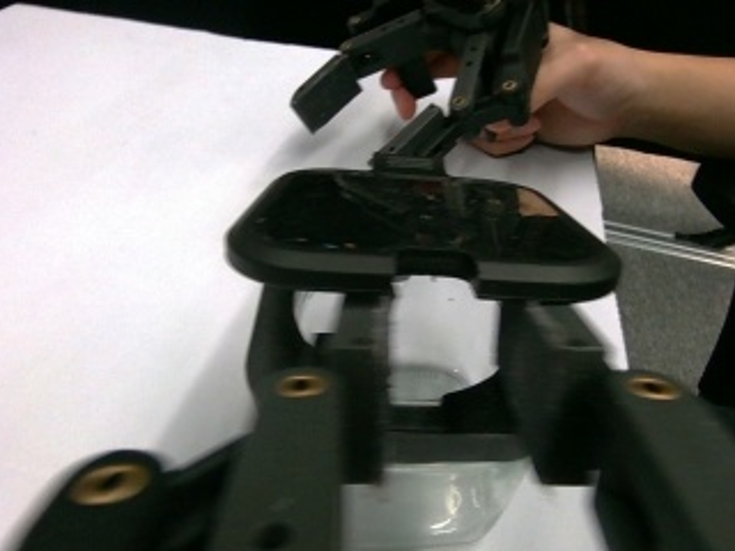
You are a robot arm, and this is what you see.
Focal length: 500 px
The estimated depth of the spot at pixel (527, 437) from the camera is 0.089 m.
The estimated depth of the spot at pixel (217, 214) from the camera is 0.273 m.
Comparing the spot at pixel (214, 308) and the spot at pixel (118, 60), the more distant object is the spot at pixel (118, 60).
distance from the spot at pixel (527, 437) to the spot at pixel (481, 412) is roughly 0.022 m
In camera coordinates, the spot at pixel (141, 359) has a depth of 0.208 m.
The camera sees the spot at pixel (481, 412) at a depth of 0.110 m.
The camera sees the spot at pixel (166, 375) at a depth of 0.203 m.
